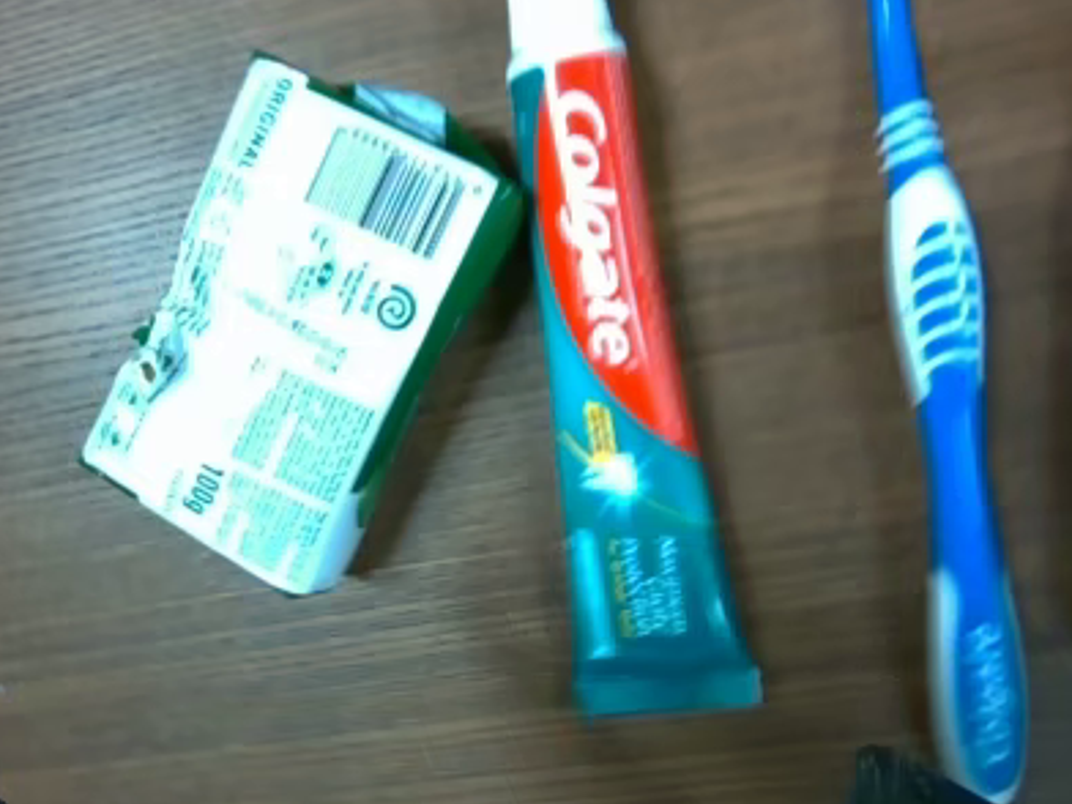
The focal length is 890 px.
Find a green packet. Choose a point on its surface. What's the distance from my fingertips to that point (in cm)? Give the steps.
Where the fingertips would meet: at (412, 790), depth ≈ 9.5 cm
Green packet: at (354, 217), depth ≈ 15.6 cm
Forward = object depth - fingertip depth = 15.6 - 9.5 = 6.1 cm
Right of the fingertips ≈ -1.1 cm
Down from the fingertips ≈ -7.9 cm
Total distance = √(forward² + right² + down²) = √(6.1² + (-1.1)² + (-7.9)²) = 10.0 cm
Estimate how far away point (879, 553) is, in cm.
16.8
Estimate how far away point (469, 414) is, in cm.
18.4
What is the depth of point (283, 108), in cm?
15.6
